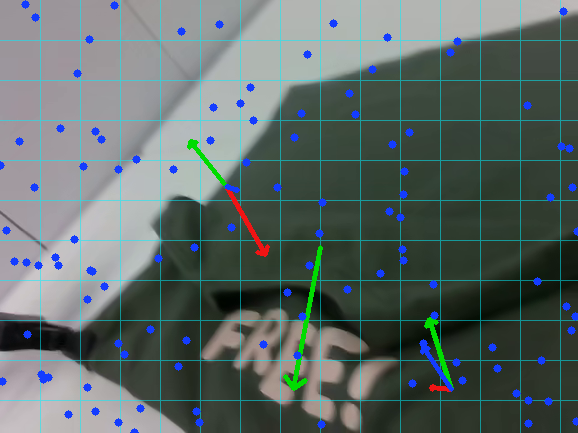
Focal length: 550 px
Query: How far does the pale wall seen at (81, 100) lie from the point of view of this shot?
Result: approx. 0.886 m
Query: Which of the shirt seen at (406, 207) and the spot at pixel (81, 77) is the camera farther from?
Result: the spot at pixel (81, 77)
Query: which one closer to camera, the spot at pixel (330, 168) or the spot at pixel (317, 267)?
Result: the spot at pixel (317, 267)
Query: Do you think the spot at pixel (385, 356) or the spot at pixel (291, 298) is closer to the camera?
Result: the spot at pixel (385, 356)
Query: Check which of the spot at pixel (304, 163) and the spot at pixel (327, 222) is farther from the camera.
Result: the spot at pixel (304, 163)
